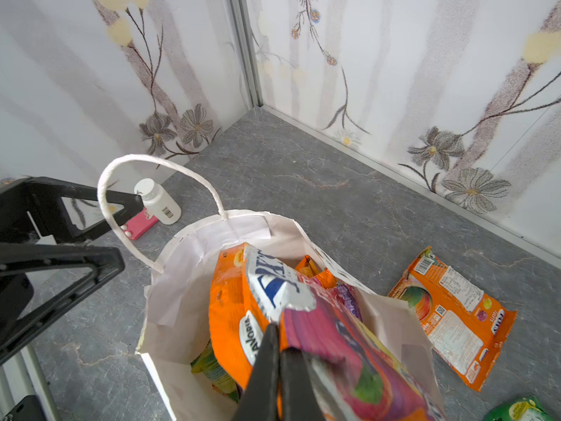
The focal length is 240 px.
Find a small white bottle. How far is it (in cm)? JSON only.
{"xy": [161, 205], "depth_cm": 48.3}
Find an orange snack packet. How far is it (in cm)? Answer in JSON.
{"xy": [467, 323], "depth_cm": 36.5}
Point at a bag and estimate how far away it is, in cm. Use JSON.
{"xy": [175, 332], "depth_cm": 22.5}
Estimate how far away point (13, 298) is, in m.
0.155
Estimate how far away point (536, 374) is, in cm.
34.7
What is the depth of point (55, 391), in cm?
39.6
